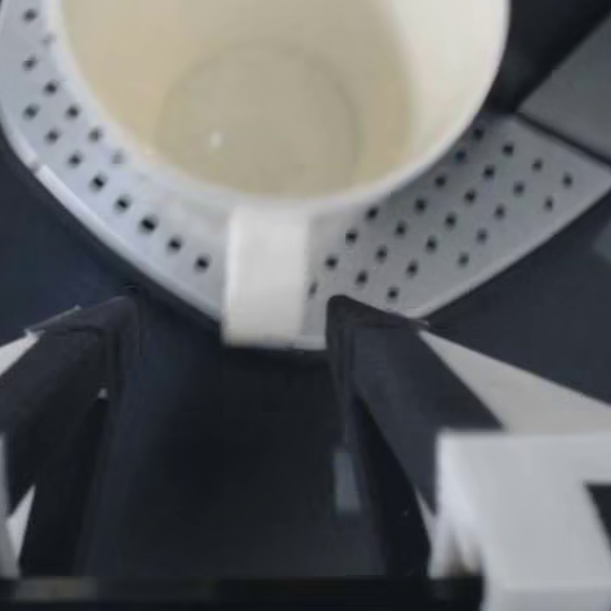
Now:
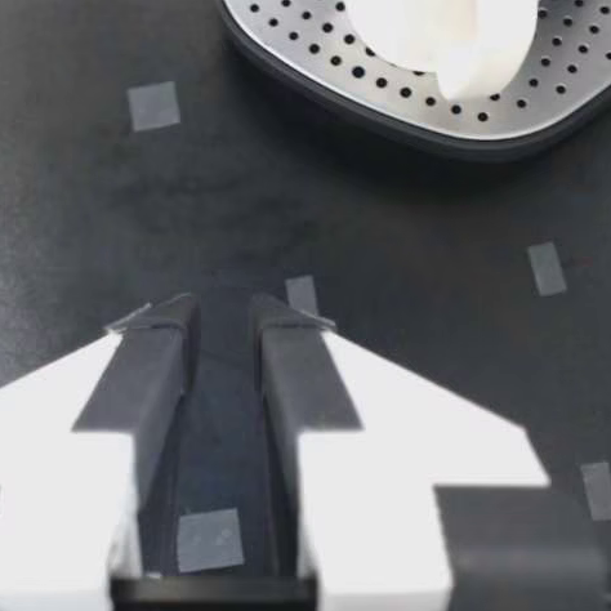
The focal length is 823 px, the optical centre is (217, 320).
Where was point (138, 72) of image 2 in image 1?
out of view
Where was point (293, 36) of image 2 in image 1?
[77, 157]
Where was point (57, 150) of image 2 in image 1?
out of view
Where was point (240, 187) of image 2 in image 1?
[6, 316]
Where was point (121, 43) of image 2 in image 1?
out of view
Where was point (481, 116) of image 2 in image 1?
hidden
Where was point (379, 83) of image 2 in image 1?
[177, 240]
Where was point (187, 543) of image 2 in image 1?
out of view
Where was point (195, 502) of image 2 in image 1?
out of view
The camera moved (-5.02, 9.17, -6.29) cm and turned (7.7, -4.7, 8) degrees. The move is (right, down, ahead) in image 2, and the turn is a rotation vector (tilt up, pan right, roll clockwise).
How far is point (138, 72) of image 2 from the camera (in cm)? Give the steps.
Match in image 1: out of view, so can't triangulate
Depth: about 33.3 cm
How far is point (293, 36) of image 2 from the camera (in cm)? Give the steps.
Match in image 1: (77, 157)
Lens distortion: small
Corrected for the turn = (77, 157) rotated by (-7.7, 4.7, -8) degrees = (134, 286)
Shift in y = 286 - 36 = 250 px
Pixels from centre = 286 - 320 = -34 px
Depth = (focal length * move down - pixels from centre * move ahead) / shift = (823 * 9.17 - (-34) * (-6.29)) / 250 = (7546.91 - 213.86) / 250 = 7333.05 / 250 = 29.3 cm
